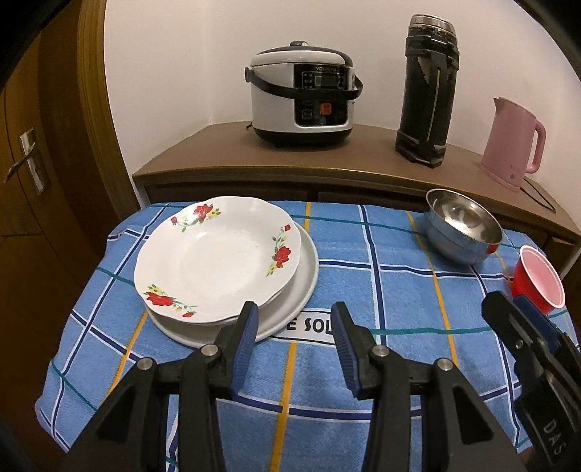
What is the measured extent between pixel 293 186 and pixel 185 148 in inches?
11.83

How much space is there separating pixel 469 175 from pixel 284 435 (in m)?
0.559

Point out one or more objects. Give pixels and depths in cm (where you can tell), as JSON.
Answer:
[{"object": "steel bowl", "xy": [461, 229]}, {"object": "plain white plate", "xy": [305, 276], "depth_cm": 22.8}, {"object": "rice cooker", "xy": [301, 102], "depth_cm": 31.3}, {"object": "wooden sideboard", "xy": [225, 153], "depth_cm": 39.3}]

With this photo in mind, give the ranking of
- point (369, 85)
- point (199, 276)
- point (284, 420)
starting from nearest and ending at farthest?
1. point (284, 420)
2. point (199, 276)
3. point (369, 85)

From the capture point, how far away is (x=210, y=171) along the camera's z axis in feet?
1.145

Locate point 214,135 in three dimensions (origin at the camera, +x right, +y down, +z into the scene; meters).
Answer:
(-0.206, -0.300, 0.509)

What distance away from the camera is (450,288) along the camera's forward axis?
21.2 centimetres

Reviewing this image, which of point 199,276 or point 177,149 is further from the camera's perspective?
point 177,149

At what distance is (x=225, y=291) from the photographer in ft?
0.695

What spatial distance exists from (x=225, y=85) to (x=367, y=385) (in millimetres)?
792

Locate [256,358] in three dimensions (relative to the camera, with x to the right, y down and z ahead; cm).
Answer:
(-3.0, 9.1, 16.9)

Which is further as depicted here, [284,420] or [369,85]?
[369,85]

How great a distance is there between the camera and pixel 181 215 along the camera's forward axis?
25.5 cm

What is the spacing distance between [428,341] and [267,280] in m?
0.165

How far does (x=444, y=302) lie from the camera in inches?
7.88

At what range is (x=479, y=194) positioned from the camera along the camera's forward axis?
0.980 feet

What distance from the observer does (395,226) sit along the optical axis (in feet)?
0.957

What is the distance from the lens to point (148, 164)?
392mm
